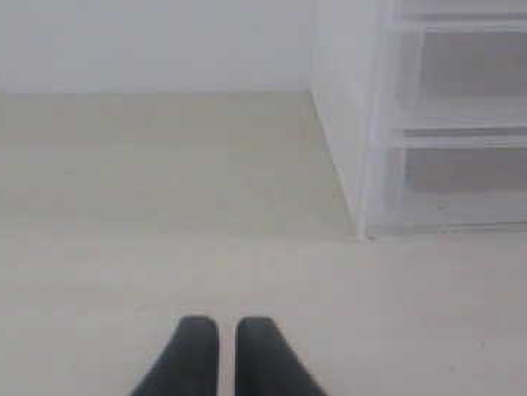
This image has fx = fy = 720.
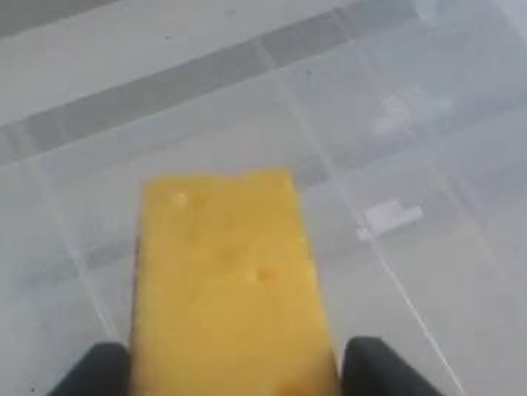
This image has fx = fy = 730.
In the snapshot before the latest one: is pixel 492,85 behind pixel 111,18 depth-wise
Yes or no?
No
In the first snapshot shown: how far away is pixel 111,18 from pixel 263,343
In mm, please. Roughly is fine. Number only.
594
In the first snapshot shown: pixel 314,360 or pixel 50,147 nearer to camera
pixel 314,360
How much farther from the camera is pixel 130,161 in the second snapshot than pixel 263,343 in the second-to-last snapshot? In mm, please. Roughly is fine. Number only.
161
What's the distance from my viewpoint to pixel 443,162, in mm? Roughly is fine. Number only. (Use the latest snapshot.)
311
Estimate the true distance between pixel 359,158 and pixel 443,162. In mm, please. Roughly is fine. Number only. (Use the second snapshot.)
43
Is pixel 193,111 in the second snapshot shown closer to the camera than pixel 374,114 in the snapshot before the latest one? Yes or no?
Yes
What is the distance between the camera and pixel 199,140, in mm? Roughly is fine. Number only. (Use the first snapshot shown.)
619
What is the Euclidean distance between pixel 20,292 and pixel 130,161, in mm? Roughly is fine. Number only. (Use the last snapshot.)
74
